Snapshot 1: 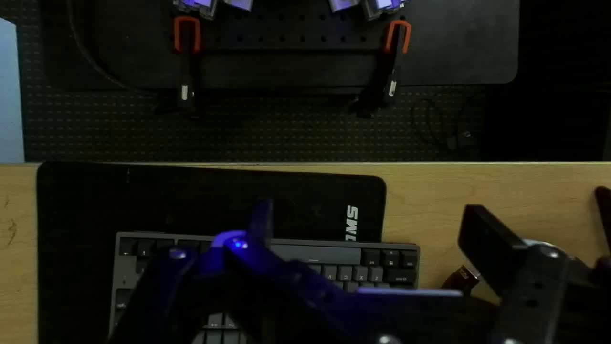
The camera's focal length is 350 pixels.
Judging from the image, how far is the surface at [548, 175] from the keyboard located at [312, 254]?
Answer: 13.4 in
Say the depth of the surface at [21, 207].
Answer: 15.9 in
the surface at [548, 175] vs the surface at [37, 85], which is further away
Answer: the surface at [37, 85]
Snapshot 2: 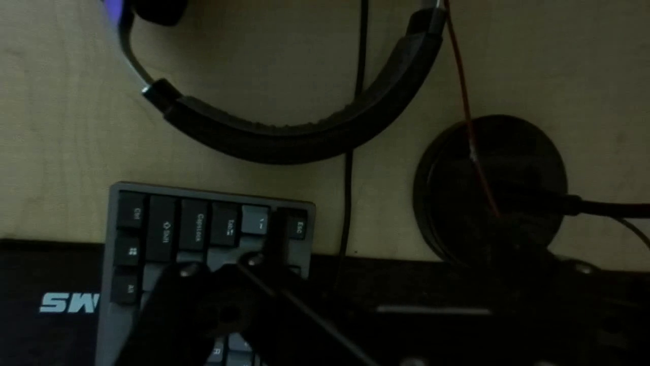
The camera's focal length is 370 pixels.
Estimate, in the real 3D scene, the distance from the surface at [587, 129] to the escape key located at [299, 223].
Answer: 10.0 in
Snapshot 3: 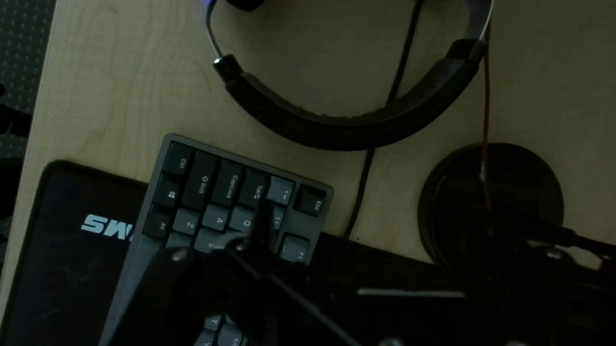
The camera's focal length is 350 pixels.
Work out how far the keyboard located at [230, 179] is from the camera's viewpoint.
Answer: 9.9 in
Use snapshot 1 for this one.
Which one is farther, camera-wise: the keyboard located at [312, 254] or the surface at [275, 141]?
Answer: the surface at [275, 141]
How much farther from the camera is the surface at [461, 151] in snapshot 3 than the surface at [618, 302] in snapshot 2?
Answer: 7.2 in
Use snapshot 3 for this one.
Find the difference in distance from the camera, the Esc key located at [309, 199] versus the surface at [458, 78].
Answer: 1.6 in
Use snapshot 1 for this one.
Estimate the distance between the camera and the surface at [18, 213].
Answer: 15.9 in
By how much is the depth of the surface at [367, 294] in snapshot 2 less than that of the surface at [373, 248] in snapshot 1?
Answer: 5.3 in
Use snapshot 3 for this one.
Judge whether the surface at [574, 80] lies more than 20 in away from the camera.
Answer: no
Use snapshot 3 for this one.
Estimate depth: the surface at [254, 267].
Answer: 4.1 in
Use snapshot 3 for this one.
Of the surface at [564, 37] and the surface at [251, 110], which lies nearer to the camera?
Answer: the surface at [251, 110]
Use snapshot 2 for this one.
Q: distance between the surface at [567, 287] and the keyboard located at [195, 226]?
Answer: 7.7 in
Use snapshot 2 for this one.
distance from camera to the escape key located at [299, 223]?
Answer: 9.6 in
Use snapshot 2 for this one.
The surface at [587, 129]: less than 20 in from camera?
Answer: yes
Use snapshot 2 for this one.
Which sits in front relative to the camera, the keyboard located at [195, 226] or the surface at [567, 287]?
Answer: the surface at [567, 287]
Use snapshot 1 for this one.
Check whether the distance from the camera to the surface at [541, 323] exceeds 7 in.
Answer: no
